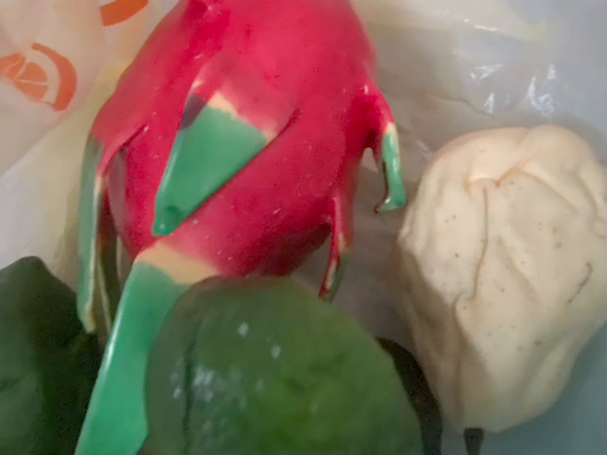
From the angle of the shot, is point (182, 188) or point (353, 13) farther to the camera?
point (353, 13)

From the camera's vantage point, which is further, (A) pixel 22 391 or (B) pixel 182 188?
(A) pixel 22 391

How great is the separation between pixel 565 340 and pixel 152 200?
121 millimetres

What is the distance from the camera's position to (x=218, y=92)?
13.5 centimetres

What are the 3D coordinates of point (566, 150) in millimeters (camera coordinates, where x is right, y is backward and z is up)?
(73, -163, 21)

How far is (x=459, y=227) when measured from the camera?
0.514ft

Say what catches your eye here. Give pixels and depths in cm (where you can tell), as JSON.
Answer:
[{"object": "smooth green fruit", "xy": [287, 416]}, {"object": "pale fruit", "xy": [519, 278], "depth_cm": 15.1}]

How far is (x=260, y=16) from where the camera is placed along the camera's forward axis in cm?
14.6

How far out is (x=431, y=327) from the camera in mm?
160

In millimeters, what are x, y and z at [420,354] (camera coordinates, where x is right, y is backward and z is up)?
(34, -167, -37)

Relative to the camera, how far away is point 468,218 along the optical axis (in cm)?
15.6

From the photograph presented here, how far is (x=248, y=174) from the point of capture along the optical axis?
0.463ft

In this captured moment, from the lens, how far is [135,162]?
144 mm

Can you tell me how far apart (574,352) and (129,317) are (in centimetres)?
12.8

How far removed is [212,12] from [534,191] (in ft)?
0.338

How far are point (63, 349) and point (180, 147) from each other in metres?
0.094

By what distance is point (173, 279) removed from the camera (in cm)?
14.6
